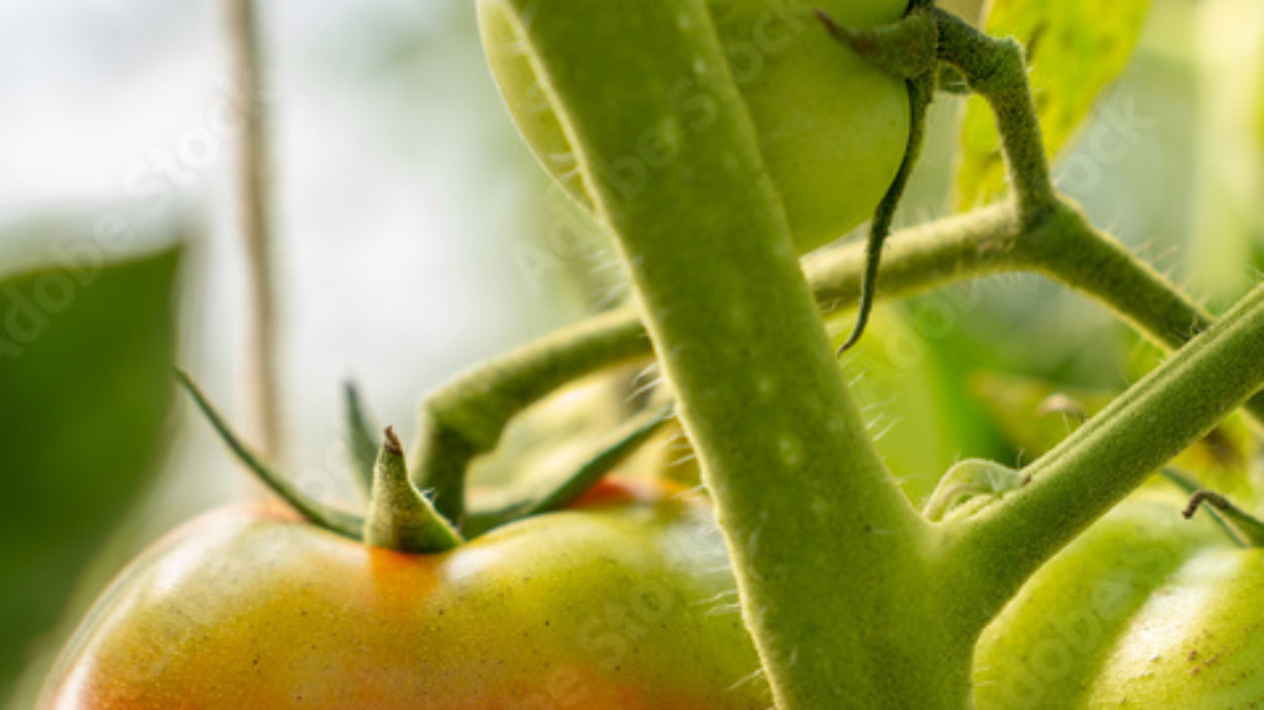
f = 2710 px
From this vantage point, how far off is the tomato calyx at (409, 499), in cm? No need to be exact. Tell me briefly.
About 24 cm.
